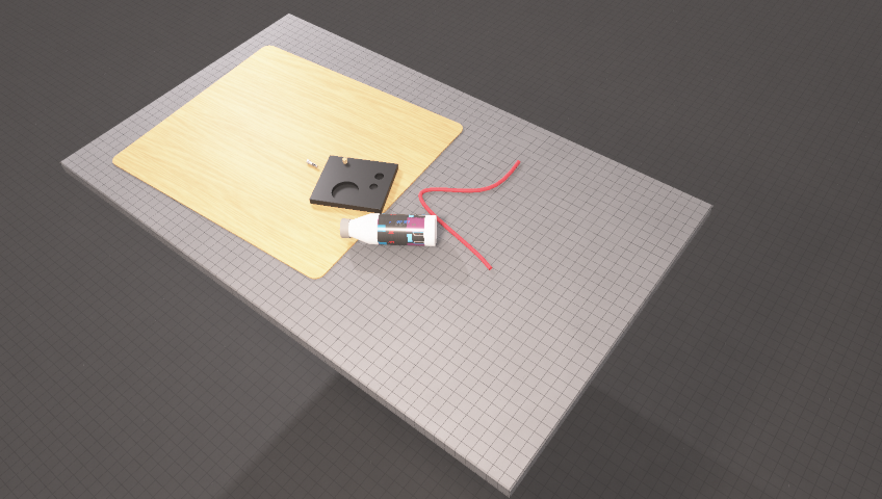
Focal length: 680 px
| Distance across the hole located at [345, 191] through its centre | 0.045 m |
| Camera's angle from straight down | 39° |
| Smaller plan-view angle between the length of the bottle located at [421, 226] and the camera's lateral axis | 4° |
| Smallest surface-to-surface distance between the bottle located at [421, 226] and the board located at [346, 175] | 0.030 m |
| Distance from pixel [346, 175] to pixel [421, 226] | 0.199 m |
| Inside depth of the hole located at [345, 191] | 0.007 m |
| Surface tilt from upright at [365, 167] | 90° |
